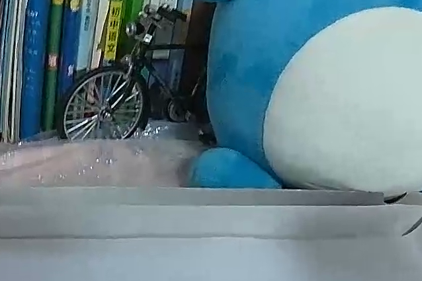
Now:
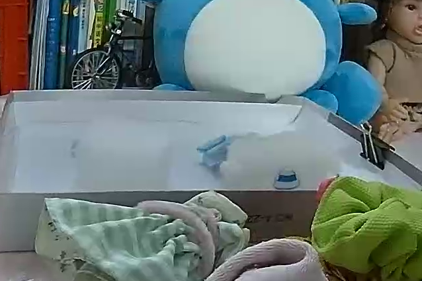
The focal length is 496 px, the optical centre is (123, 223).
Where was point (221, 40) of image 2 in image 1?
[337, 103]
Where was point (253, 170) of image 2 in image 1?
out of view
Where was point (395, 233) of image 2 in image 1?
out of view
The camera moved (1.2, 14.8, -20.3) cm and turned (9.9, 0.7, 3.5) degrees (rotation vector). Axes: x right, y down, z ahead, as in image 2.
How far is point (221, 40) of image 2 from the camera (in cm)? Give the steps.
Match in image 1: (337, 103)
Lens distortion: too large to triangulate
Depth by eye ≈ 44.6 cm
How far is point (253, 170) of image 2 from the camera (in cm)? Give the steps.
Match in image 1: out of view, so can't triangulate
Depth by eye ≈ 31.0 cm
